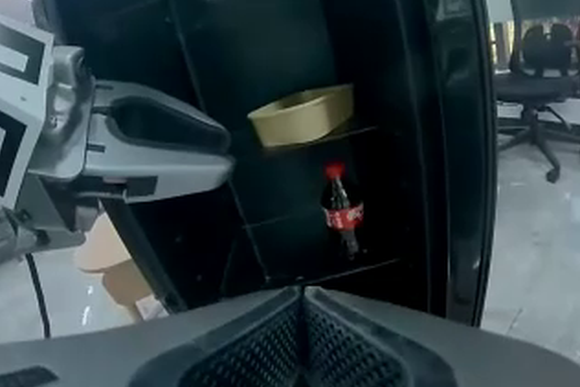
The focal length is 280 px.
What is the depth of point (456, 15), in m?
0.184
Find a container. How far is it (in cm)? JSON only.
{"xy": [301, 116], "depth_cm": 32.8}
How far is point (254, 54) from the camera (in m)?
0.408
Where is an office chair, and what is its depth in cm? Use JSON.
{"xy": [549, 54], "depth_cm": 120.8}
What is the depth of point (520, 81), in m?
1.184
